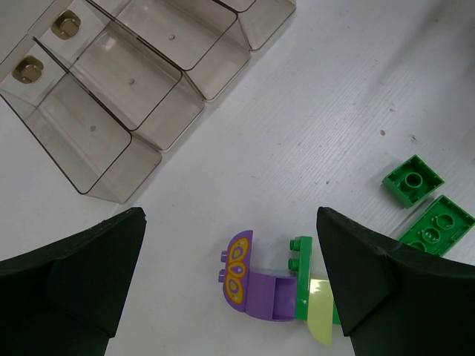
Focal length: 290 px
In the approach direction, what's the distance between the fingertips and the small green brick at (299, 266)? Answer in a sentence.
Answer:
Depth-wise, along the approach, the small green brick at (299, 266) lies in front of the fingers by 1 cm.
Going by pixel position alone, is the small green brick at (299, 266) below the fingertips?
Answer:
Yes.
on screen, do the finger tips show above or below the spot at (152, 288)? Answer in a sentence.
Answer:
The finger tips appear above the spot at (152, 288) in the camera image.
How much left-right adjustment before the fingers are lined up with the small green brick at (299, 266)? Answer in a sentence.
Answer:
The lateral move that lines the hand up with the small green brick at (299, 266) is 5 cm right.
